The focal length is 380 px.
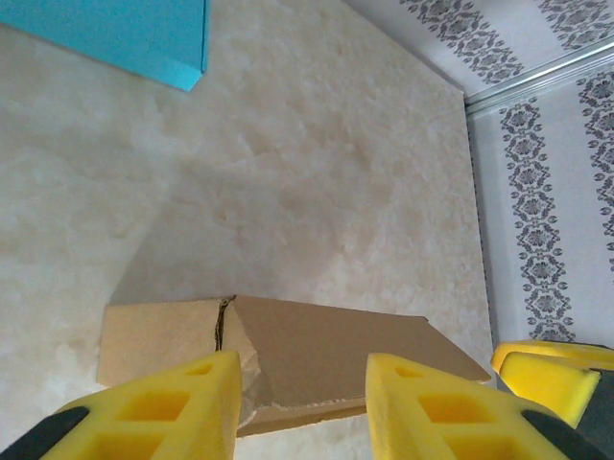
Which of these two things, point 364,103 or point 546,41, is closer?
point 364,103

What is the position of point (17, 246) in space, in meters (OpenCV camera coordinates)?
(-0.172, 0.008, 0.227)

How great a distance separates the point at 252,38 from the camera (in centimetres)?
38.6

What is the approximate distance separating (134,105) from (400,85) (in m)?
0.42

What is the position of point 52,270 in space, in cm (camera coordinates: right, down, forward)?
(-15.8, 2.4, 23.7)

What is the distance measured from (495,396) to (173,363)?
0.469 feet

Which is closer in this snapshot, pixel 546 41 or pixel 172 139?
pixel 172 139

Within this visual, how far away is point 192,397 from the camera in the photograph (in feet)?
0.23

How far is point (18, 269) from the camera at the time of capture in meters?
0.23

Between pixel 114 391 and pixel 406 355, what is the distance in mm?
154

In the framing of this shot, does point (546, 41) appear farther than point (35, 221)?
Yes

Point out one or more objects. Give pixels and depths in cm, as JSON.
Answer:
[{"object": "box", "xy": [326, 350], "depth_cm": 15.7}]

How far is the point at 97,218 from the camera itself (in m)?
0.26

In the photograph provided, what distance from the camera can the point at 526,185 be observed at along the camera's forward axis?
0.71 meters

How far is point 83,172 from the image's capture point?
25.8 cm

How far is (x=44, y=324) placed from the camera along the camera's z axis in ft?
0.75

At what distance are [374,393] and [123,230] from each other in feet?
0.78

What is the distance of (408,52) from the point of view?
0.61m
